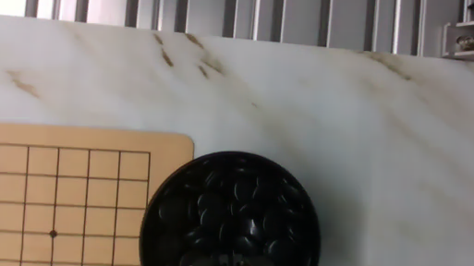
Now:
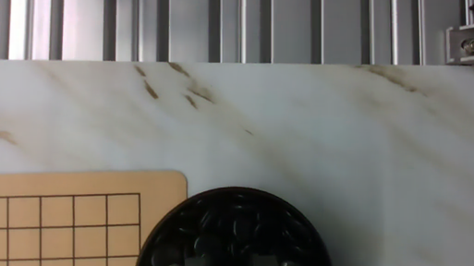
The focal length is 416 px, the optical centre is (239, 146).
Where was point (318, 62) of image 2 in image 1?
[324, 45]
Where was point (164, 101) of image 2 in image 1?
[179, 69]
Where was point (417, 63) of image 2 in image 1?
[414, 54]
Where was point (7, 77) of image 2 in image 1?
[35, 34]
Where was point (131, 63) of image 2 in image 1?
[151, 31]
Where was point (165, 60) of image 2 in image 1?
[182, 31]
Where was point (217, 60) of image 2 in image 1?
[230, 35]
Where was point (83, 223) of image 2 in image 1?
[97, 176]
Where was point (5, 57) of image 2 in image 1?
[33, 15]
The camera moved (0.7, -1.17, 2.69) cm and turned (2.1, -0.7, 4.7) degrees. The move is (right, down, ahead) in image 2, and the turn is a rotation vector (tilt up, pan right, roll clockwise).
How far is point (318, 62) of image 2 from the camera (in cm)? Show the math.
Match in image 1: (324, 45)
Lens distortion: small
Corrected for the turn = (324, 45) rotated by (-2.1, 0.7, -4.7) degrees = (321, 54)
Disparity in y = 54 − 62 = -8 px, too small to triangulate
Estimated depth ≈ 32.2 cm
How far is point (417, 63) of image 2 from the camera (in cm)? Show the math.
Match in image 1: (414, 54)
Lens distortion: small
Corrected for the turn = (414, 54) rotated by (-2.1, 0.7, -4.7) degrees = (411, 55)
Disparity in y = 55 − 63 = -8 px, too small to triangulate
Estimated depth ≈ 32.6 cm
